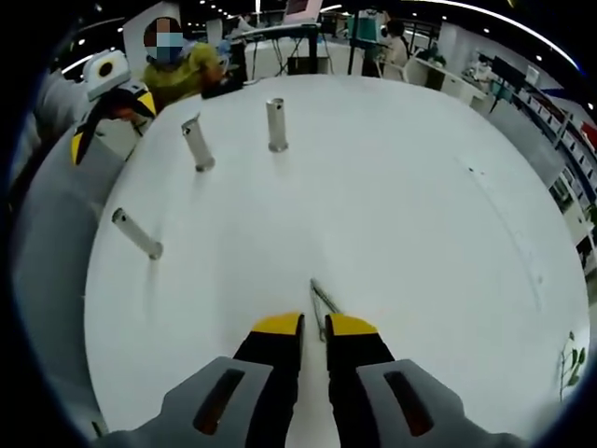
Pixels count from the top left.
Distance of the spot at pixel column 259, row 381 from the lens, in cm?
5.3
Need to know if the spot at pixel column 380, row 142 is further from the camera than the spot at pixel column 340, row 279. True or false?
true
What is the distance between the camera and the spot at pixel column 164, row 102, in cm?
64.2
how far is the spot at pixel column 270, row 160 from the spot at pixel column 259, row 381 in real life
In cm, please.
21.3
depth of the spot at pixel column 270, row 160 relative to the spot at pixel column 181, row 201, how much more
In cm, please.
3.4
